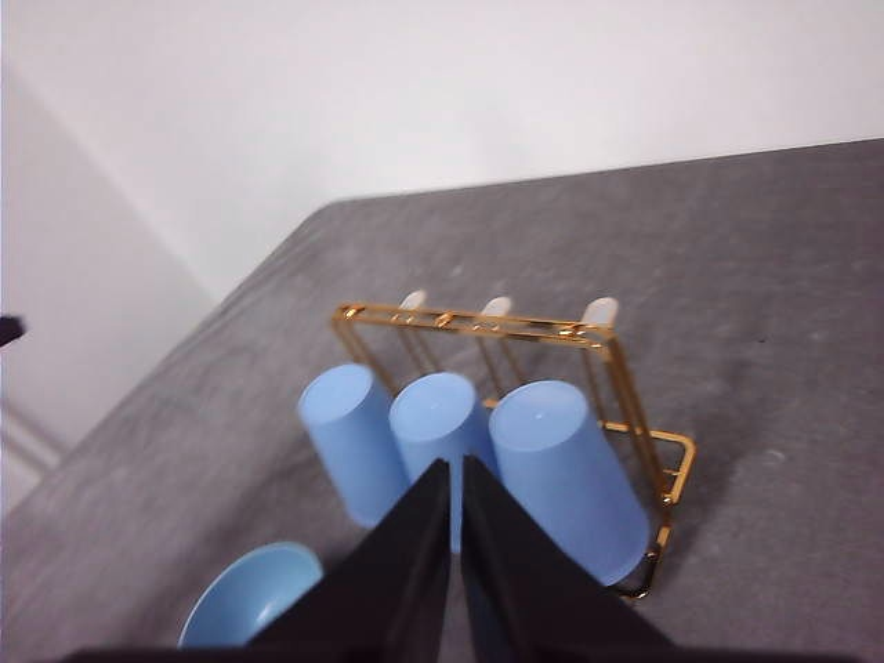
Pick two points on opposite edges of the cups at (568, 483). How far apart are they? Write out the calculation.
Actual size ≈ 12.6 cm
Edge pixels: (517, 389), (620, 580)
Size in pixels = √((620 − 517)² + (580 − 389)²) = 217 px
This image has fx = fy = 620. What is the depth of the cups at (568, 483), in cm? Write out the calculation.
Depth = focal length × actual size / size in pixels = 620 × 12.6 / 217 = 36.0 cm
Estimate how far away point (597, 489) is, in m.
0.341
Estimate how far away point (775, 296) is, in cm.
53.4
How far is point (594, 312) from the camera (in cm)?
39.1
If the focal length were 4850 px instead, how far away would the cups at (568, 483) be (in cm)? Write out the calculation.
Depth = focal length × actual size / size in pixels = 4850 × 12.6 / 217 = 281.6 cm
